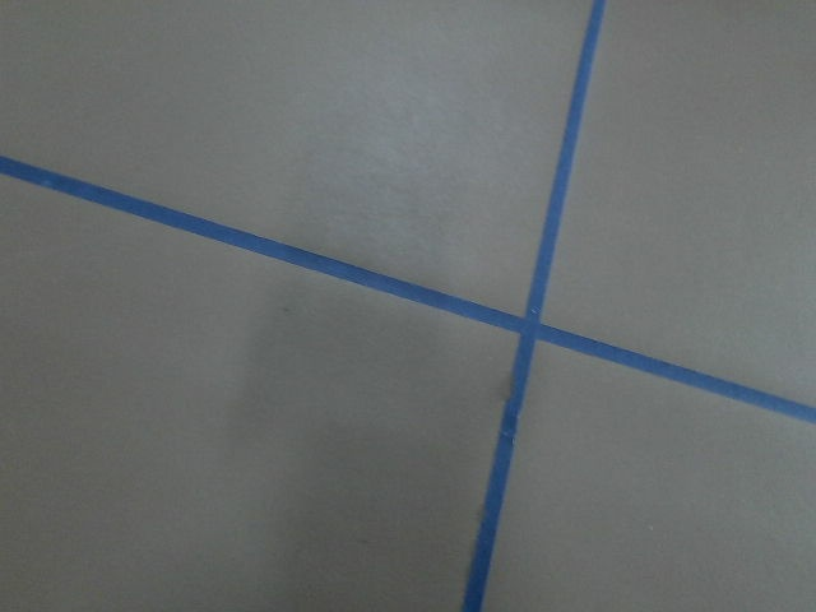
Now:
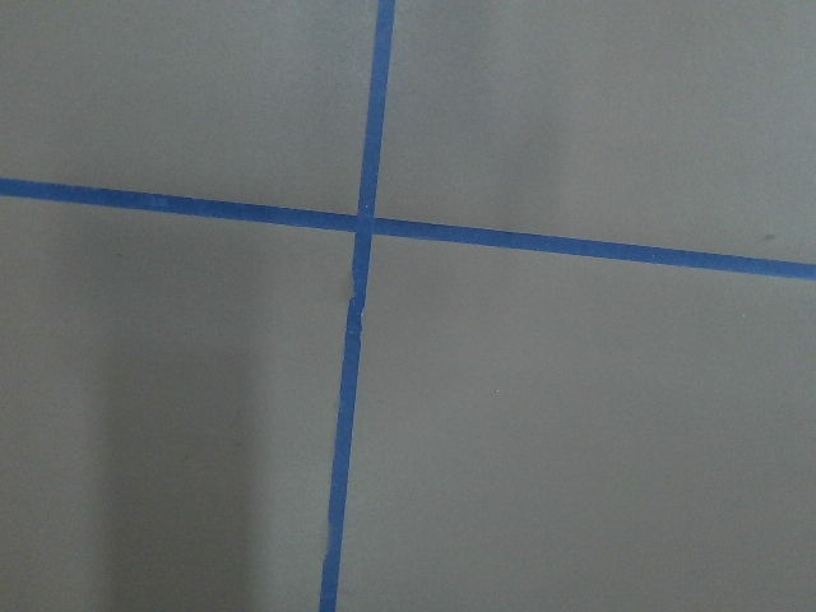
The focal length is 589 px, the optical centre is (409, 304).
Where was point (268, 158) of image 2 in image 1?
[448, 250]
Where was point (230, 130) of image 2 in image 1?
[417, 220]
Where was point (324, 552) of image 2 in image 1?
out of view
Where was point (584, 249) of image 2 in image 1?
[736, 392]
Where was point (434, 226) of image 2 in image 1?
[595, 342]
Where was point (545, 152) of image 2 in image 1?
[699, 295]
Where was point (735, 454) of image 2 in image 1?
out of view
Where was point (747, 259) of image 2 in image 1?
out of view
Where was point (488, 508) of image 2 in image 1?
out of view
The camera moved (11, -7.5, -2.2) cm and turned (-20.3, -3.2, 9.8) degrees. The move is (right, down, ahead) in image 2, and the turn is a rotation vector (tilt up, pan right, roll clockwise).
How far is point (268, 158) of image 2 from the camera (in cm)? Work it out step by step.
Match in image 1: (448, 250)
Lens distortion: small
With the camera's turn undone = (448, 250) rotated by (20.3, 3.2, -9.8) degrees = (457, 13)
Parallax in x = 457 - 268 = 189 px
Pixels from centre = 457 - 409 = 48 px
Depth = (focal length × move right - pixels from centre × move ahead) / parallax = (589 × 11 - 48 × (-2.2)) / 189 = (6479 - (-105.6)) / 189 = 6584.6 / 189 = 34.8 cm
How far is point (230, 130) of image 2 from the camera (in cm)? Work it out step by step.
Match in image 1: (417, 220)
Lens distortion: small
With the camera's turn undone = (417, 220) rotated by (20.3, 3.2, -9.8) degrees = (417, -17)
Parallax in x = 417 - 230 = 187 px
Pixels from centre = 417 - 409 = 8 px
Depth = (focal length × move right - pixels from centre × move ahead) / parallax = (589 × 11 - 8 × (-2.2)) / 187 = (6479 - (-17.6)) / 187 = 6496.6 / 187 = 34.7 cm
